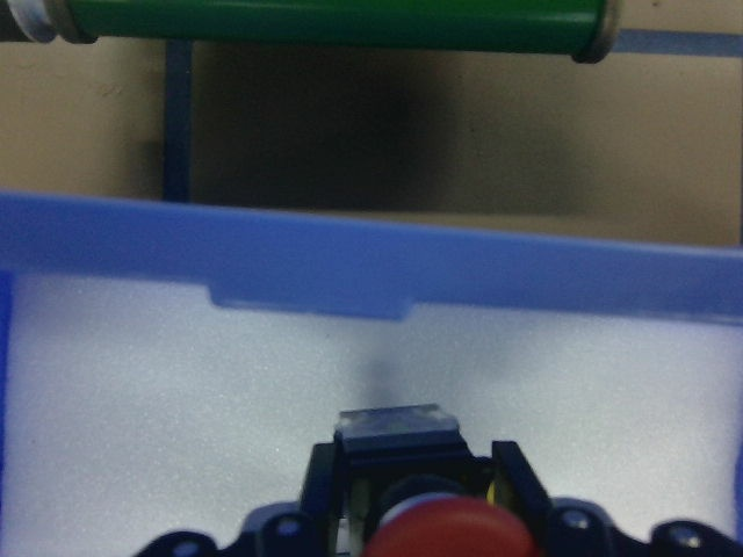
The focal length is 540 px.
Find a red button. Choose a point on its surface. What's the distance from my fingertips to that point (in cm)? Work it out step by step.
Where the fingertips would meet: at (413, 472), depth ≈ 16.0 cm
Red button: at (446, 525), depth ≈ 11.8 cm
Forward = object depth − fingertip depth = 11.8 − 16.0 = -4.2 cm
Right of the fingertips ≈ 0.4 cm
Down from the fingertips ≈ -0.4 cm
Straight-line distance = √(forward² + right² + down²) = √((-4.2)² + 0.4² + (-0.4)²) = 4.2 cm
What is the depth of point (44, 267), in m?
0.080
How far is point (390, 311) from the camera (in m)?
0.081
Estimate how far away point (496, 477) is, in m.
0.152
